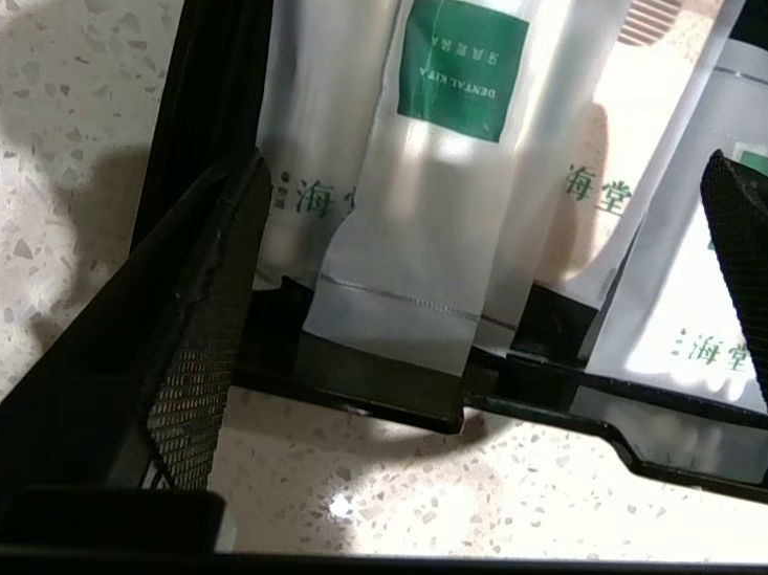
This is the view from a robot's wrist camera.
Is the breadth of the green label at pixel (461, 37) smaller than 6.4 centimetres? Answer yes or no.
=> Yes.
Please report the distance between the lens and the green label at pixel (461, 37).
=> About 15.4 centimetres.
